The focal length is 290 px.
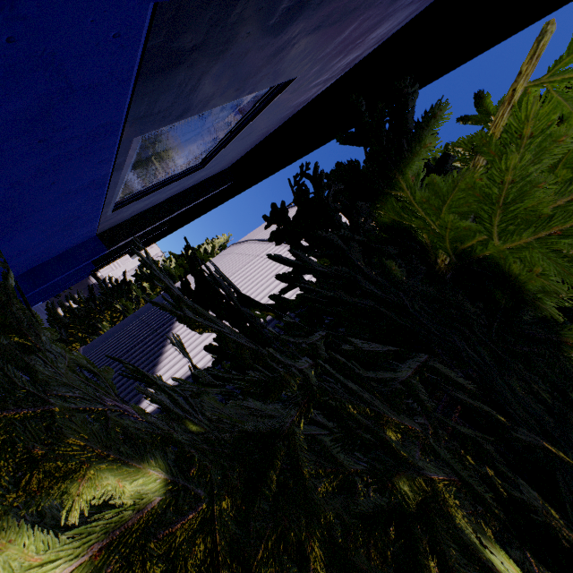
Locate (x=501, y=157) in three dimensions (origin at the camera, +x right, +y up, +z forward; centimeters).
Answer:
(89, 53, 118)

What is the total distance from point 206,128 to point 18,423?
15.4ft

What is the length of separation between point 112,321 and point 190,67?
20.7 m

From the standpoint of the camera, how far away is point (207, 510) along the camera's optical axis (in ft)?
4.84

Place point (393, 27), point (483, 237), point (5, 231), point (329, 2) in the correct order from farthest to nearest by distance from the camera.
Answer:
point (393, 27), point (5, 231), point (329, 2), point (483, 237)

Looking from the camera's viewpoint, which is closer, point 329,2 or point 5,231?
point 329,2

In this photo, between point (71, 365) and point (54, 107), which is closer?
point (71, 365)

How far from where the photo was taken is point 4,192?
251 centimetres

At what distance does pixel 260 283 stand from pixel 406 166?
6.31m

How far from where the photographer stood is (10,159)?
206 centimetres

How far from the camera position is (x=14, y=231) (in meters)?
3.70

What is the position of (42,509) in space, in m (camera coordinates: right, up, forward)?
(-2.00, -1.83, 2.34)

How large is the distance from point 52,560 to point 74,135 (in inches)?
103

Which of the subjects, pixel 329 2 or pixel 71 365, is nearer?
pixel 71 365

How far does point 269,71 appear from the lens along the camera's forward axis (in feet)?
10.8

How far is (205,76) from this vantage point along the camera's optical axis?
2.52 m

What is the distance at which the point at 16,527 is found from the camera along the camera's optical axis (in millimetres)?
854

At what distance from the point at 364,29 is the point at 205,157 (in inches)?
167

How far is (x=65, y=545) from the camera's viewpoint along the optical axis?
3.01 ft

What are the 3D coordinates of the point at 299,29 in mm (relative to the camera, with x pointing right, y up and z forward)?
(121, 2399, 2680)

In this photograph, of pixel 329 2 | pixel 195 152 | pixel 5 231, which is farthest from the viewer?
pixel 195 152

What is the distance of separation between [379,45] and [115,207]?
607 cm

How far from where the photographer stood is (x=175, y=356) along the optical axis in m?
6.29
